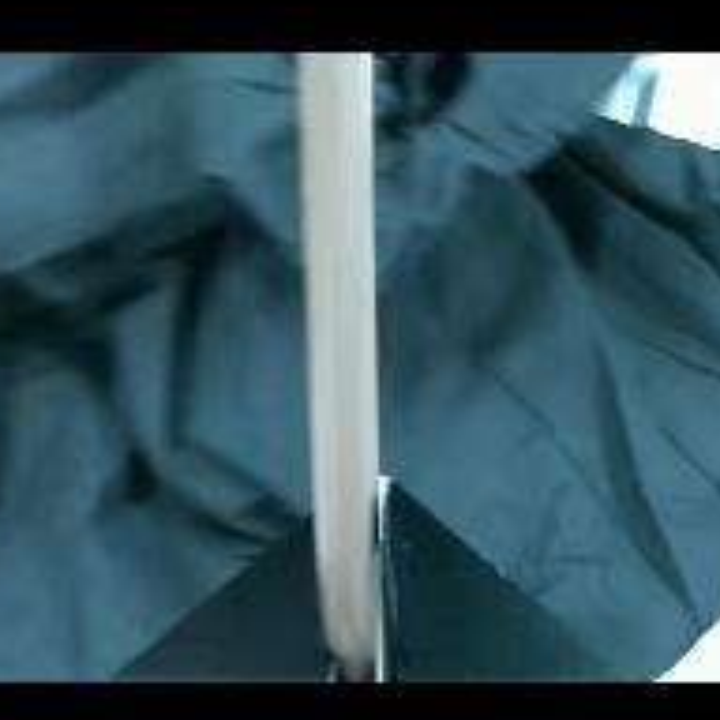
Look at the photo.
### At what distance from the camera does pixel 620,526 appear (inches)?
It's about 13.9 inches away.

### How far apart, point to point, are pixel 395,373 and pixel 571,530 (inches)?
I get 3.6 inches.

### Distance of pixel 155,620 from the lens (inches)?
Its depth is about 13.4 inches.

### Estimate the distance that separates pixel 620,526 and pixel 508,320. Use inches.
Best guess: 3.6 inches.

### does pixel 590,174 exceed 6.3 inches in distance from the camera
Yes

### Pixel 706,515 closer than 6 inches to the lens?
No

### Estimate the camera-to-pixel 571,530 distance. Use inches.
I'd estimate 13.8 inches.

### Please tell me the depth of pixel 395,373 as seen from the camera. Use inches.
13.9 inches from the camera.

